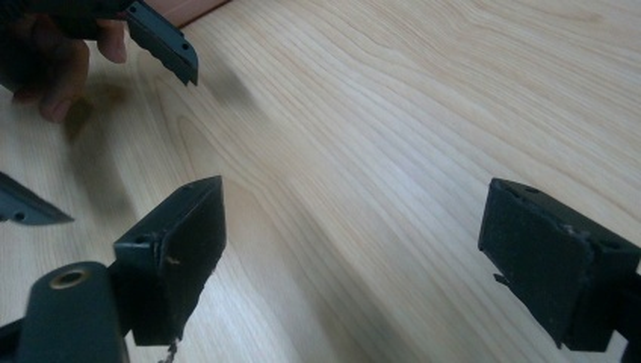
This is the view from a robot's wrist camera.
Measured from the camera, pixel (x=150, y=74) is 234 mm away.
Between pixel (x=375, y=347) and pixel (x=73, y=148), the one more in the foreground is pixel (x=375, y=347).
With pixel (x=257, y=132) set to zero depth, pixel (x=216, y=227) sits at -100 mm.
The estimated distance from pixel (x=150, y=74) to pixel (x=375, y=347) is 227 mm.
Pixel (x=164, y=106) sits 214 mm from the camera.
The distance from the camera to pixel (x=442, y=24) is 206 mm.
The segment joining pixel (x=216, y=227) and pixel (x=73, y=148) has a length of 181 mm.
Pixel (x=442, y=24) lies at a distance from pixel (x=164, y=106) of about 186 mm.
